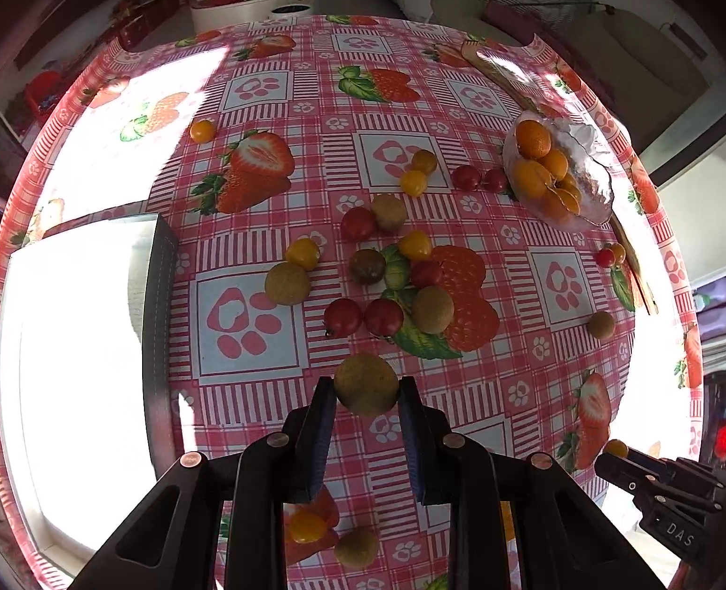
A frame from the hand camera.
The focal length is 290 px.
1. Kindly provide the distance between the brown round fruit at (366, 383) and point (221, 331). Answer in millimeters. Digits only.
105
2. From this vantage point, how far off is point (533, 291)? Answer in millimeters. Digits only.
201
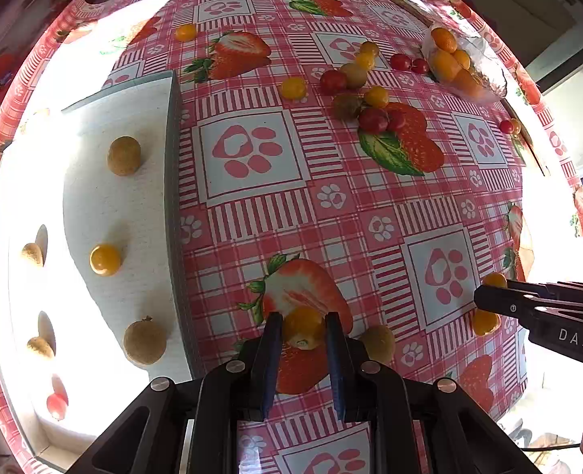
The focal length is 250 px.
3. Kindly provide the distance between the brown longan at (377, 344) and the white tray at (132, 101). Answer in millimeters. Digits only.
248
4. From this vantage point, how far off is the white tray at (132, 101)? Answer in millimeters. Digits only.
147
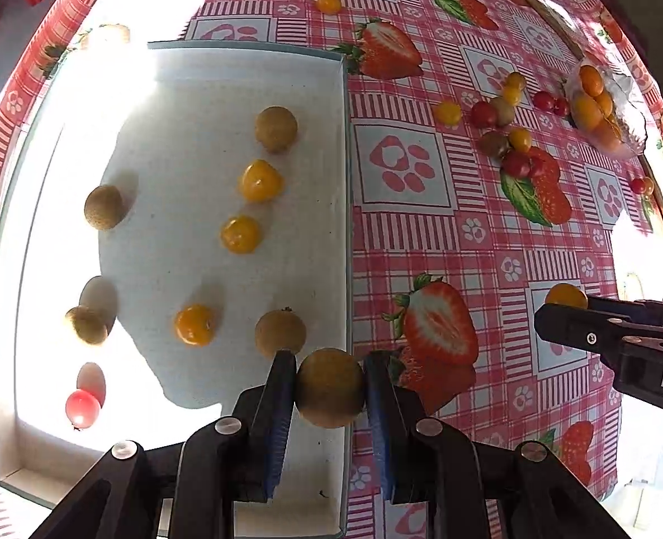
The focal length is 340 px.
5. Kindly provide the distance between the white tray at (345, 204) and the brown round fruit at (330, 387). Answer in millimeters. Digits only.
101
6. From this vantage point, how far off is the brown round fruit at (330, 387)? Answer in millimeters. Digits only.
106
